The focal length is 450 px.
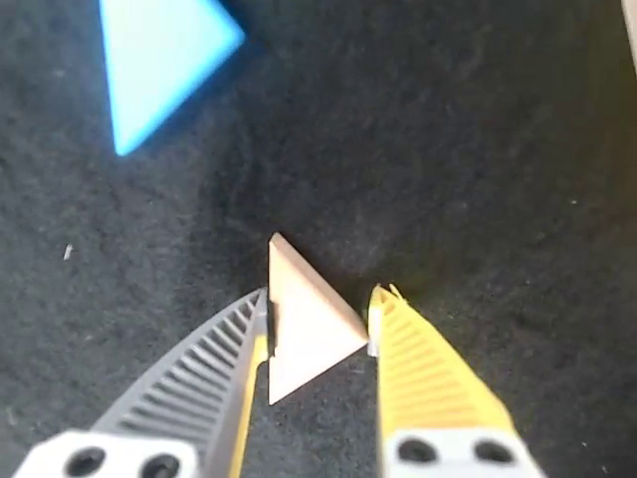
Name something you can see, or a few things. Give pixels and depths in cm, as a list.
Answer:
- pale wooden triangle [304,323]: 11.0 cm
- light blue triangle [160,55]: 8.0 cm

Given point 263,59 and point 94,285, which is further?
point 94,285

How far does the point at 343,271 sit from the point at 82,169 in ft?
0.21

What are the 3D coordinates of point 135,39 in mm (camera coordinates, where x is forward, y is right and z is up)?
(79, -30, 34)

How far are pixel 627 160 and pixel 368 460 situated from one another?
0.11 meters

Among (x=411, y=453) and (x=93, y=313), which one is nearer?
(x=411, y=453)

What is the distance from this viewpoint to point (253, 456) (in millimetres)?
141

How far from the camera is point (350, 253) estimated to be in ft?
0.36

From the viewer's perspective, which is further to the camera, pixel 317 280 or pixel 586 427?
pixel 586 427

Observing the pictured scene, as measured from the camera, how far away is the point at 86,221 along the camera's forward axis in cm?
10.5

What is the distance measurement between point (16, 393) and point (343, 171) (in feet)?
0.37

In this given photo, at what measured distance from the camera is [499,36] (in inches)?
3.44

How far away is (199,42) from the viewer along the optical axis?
0.08 meters

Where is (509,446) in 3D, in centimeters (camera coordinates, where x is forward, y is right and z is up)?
(7.3, 3.2, -3.4)

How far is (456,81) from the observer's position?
9.1 cm

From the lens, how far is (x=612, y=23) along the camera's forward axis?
0.09 meters

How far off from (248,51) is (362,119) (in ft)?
0.09

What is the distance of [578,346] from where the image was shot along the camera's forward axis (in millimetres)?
123
